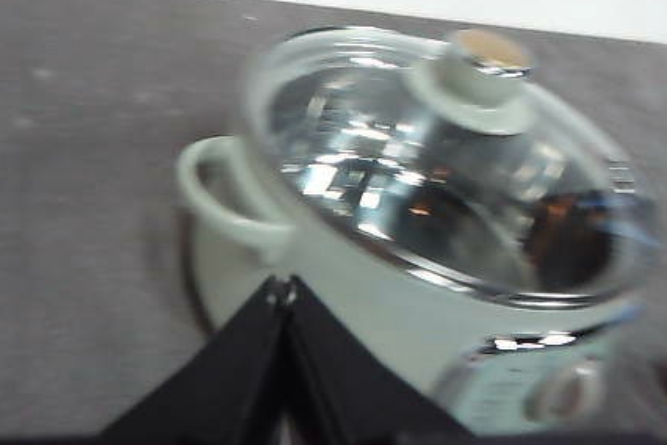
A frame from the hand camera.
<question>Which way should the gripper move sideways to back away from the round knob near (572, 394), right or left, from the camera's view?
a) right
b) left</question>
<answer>b</answer>
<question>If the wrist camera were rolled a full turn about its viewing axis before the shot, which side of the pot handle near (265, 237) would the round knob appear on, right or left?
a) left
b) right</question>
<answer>b</answer>
